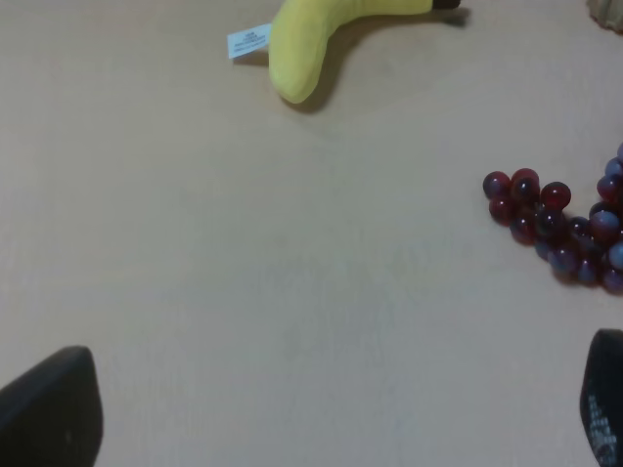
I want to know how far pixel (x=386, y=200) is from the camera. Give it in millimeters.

415 millimeters

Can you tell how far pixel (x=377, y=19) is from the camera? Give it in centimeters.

51.5 centimeters

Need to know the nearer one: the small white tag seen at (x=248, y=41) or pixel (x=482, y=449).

pixel (x=482, y=449)

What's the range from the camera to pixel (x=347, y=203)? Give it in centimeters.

41.2 centimeters

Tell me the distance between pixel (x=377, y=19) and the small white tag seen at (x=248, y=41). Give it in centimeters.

11.7 centimeters

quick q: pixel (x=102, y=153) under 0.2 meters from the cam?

no

